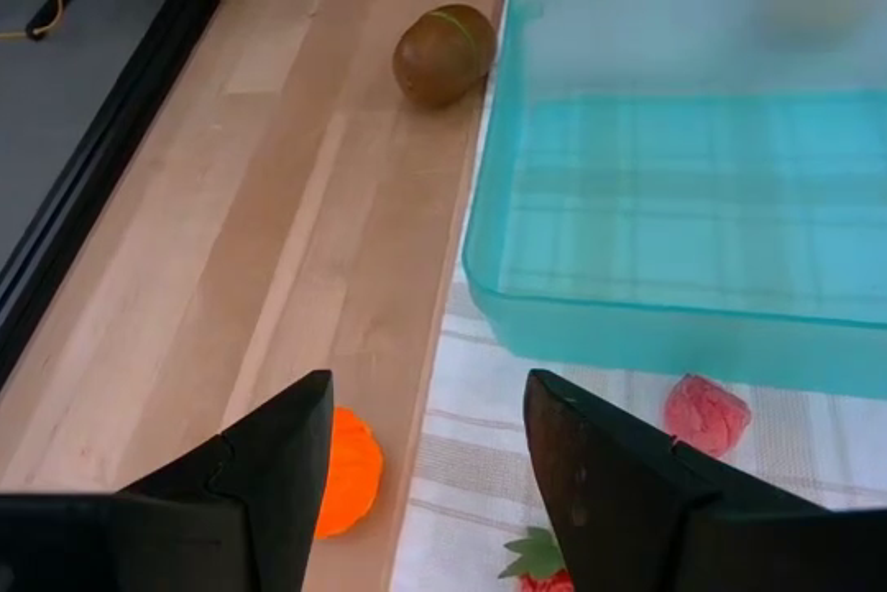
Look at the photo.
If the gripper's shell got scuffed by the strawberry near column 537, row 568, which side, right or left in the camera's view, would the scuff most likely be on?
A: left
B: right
B
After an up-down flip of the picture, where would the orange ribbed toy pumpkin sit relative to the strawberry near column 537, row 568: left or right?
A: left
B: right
A
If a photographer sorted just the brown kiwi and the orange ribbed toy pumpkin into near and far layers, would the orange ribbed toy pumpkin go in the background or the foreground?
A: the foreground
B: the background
A
